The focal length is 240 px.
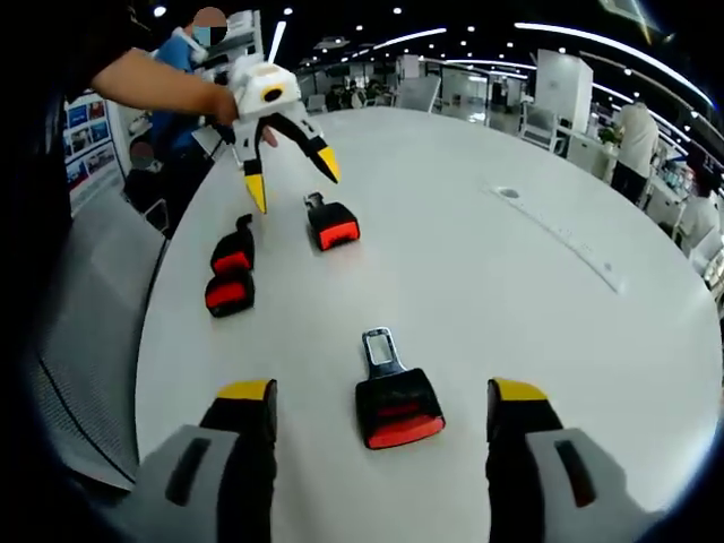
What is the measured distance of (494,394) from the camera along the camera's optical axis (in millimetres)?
76

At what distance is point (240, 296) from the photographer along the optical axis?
7.85 inches

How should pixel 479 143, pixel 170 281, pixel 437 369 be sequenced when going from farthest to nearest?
pixel 479 143 > pixel 170 281 > pixel 437 369

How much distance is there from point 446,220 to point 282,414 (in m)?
0.282

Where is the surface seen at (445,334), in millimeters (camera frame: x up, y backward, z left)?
(-46, -183, -59)

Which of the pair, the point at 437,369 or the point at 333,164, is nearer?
the point at 437,369

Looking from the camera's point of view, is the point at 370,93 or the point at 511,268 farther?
the point at 370,93

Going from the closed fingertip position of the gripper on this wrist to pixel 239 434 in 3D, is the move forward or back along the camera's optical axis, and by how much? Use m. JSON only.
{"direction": "back", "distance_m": 0.072}

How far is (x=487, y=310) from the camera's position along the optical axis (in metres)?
0.194

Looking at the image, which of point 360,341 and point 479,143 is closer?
point 360,341

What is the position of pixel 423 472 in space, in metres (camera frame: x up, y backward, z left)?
(-0.123, -0.111, -0.033)

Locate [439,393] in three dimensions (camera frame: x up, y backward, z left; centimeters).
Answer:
(-8.1, -14.9, -4.8)

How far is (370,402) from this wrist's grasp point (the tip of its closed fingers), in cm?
1.2

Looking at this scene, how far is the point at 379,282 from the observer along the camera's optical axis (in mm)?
227

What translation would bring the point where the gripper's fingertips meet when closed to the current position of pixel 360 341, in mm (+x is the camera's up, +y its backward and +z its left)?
(12, -59, 13)

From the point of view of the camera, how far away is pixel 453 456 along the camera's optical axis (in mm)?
116

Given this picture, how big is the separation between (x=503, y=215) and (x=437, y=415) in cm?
29.5

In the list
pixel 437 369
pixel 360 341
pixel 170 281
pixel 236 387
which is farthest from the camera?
pixel 170 281

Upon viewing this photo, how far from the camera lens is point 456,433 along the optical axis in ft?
0.417

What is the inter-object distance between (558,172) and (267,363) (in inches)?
30.22

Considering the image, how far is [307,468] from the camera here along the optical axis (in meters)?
0.116

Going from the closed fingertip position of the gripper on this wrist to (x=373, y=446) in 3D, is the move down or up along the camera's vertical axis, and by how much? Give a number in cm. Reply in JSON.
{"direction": "down", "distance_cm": 3.4}

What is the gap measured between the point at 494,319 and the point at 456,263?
0.249 ft

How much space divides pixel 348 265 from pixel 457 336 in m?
0.129

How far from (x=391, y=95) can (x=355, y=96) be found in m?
0.872

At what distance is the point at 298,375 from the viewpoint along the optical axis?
0.166m

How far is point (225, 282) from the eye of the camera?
198mm
